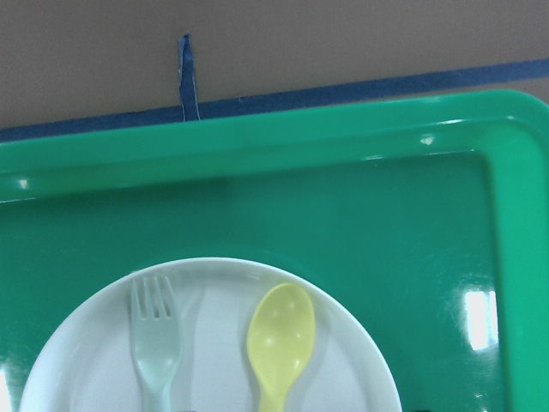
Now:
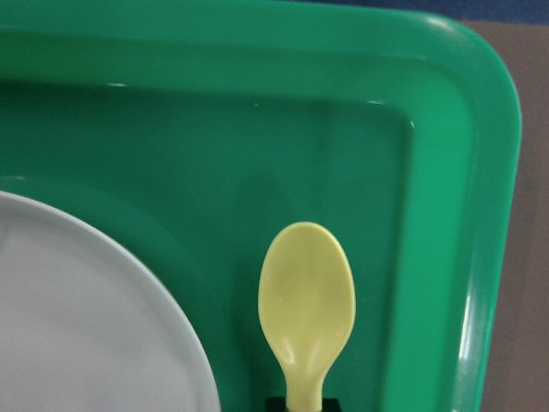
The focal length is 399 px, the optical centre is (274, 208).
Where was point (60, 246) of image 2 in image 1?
[253, 293]
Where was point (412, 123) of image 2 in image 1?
[489, 159]
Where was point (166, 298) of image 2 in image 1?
[347, 316]
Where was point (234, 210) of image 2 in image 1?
[372, 244]
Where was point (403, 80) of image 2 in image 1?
[485, 133]
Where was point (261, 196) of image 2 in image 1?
[390, 231]
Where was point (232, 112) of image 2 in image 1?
[361, 174]
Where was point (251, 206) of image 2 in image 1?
[384, 239]
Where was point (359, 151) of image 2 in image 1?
[455, 185]
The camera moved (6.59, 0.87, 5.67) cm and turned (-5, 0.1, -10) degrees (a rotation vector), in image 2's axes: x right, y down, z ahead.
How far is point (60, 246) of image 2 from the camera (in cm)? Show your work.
In image 1: (253, 293)
Lens distortion: small
With the camera's turn undone = (253, 293) rotated by (5, -0.1, 10) degrees = (241, 252)
Shift in x = 241 - 60 = 181 px
Pixels from centre = 241 - 274 = -33 px
Depth = (focal length · move right - pixels from centre · move ahead) / shift = (399 · 6.59 - (-33) · 5.67) / 181 = (2629.41 - (-187.11)) / 181 = 2816.52 / 181 = 15.6 cm
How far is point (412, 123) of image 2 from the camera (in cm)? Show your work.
In image 1: (489, 159)
Lens distortion: small
With the camera's turn undone = (489, 159) rotated by (5, -0.1, 10) degrees = (499, 162)
Shift in x = 499 - 412 = 87 px
Pixels from centre = 499 - 274 = 225 px
Depth = (focal length · move right - pixels from centre · move ahead) / shift = (399 · 6.59 - 225 · 5.67) / 87 = (2629.41 - 1275.75) / 87 = 1353.66 / 87 = 15.6 cm
